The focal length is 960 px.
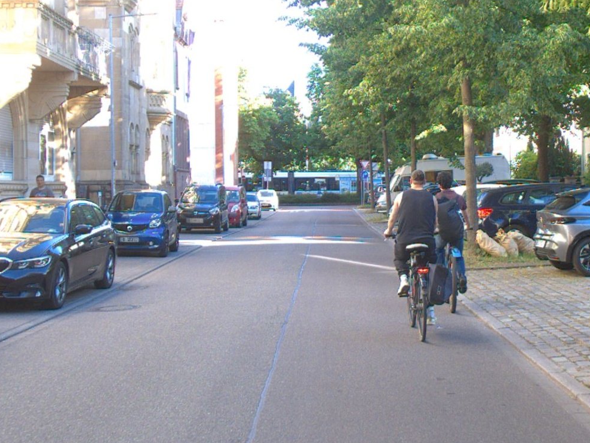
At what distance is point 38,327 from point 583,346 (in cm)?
659

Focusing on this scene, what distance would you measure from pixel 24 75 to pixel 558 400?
1614 centimetres

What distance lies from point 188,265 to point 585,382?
1486cm

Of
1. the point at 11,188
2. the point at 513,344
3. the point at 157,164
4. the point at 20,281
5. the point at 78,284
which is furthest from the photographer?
the point at 157,164

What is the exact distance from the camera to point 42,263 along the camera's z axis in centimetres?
1337

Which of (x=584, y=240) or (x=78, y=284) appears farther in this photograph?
(x=584, y=240)

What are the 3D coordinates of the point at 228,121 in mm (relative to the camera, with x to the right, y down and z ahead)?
(-5089, -7307, 74146)

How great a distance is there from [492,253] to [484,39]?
4.29 meters

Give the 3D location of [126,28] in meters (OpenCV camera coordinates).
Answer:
(-6.18, -6.79, 35.67)

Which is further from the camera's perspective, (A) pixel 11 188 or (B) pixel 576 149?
(B) pixel 576 149

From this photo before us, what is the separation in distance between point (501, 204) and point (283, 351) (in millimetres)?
12720

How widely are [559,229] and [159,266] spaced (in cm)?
934

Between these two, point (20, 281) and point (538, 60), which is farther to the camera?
point (538, 60)

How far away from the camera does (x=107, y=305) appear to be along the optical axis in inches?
584

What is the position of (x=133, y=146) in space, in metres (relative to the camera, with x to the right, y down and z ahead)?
(-6.13, -2.72, 37.00)

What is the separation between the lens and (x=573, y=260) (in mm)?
15803

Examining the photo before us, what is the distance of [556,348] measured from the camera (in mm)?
9401

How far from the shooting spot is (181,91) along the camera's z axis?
50.2m

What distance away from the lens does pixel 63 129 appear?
89.0 ft

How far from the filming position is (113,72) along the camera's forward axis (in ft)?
107

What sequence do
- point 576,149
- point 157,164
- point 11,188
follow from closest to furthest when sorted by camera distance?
1. point 11,188
2. point 157,164
3. point 576,149

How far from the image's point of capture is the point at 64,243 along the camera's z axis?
46.5ft

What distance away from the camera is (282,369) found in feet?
28.8
